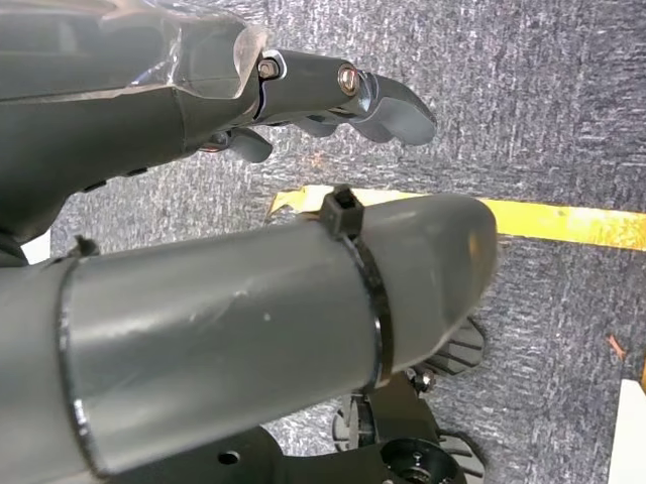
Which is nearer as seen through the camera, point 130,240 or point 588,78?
point 588,78

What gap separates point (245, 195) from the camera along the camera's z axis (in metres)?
0.750

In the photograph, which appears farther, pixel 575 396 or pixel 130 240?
pixel 130 240

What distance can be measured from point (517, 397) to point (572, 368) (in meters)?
0.080

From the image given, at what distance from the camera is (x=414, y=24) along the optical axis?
593mm

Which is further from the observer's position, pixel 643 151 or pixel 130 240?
pixel 130 240

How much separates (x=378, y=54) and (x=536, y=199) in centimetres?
29.5

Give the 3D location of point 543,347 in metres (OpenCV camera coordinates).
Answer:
(0.280, 0.134, 0.555)

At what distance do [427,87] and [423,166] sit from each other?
108mm

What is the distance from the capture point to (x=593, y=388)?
1.751 ft

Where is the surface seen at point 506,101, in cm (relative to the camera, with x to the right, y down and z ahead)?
(23.2, -17.9, 55.0)

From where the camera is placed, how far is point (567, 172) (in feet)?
1.724

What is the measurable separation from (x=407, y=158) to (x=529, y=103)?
166 millimetres

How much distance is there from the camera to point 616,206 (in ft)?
1.659

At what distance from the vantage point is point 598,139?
0.508 metres

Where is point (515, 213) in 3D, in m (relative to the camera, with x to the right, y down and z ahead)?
(0.245, -0.037, 0.556)

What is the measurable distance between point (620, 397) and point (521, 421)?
0.120 meters

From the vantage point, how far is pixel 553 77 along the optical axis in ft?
1.717

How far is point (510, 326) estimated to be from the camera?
1.873 feet

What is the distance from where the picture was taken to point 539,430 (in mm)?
566

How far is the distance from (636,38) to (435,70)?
0.223 m
